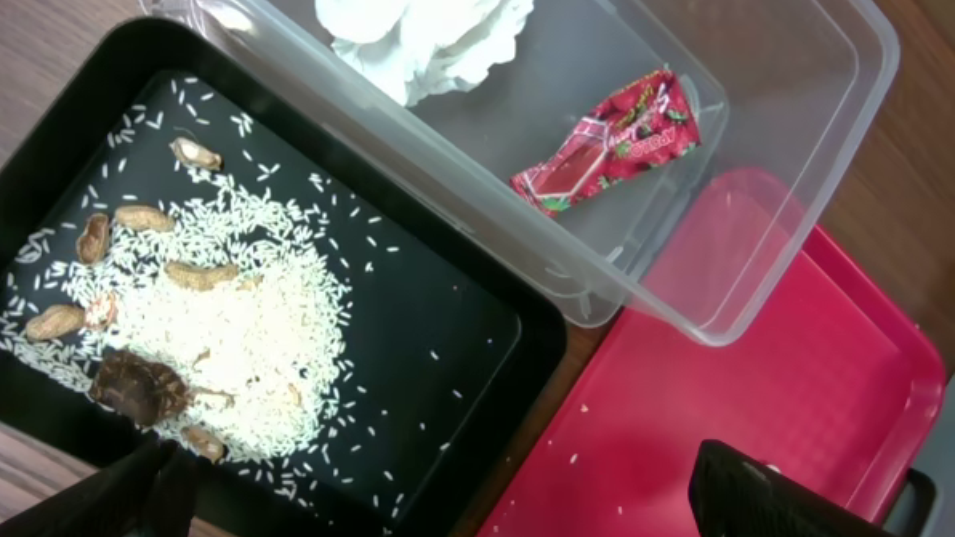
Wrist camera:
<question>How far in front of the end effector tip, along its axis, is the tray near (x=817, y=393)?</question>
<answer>25.2 centimetres</answer>
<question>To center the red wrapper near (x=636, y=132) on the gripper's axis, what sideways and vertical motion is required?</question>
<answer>right: 12.0 centimetres, up: 1.6 centimetres</answer>
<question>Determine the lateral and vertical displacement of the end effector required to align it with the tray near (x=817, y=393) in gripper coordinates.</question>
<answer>right: 29.2 centimetres, down: 18.0 centimetres</answer>
